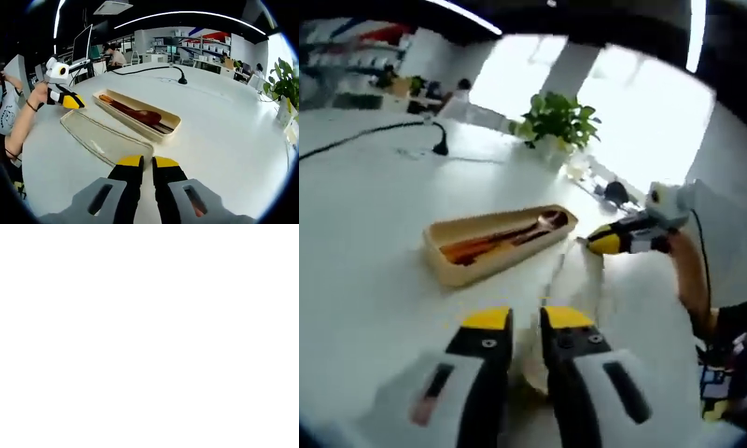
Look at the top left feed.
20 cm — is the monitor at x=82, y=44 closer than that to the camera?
no
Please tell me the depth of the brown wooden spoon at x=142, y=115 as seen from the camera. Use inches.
I'd estimate 6.4 in.
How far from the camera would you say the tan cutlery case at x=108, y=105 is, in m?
0.206 m from the camera.
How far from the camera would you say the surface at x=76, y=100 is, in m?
The camera is 0.210 m from the surface at x=76, y=100.
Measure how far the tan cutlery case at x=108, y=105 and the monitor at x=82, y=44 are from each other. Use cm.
The distance is about 58.8 cm.
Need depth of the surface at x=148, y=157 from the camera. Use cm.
Maybe 11.9 cm.
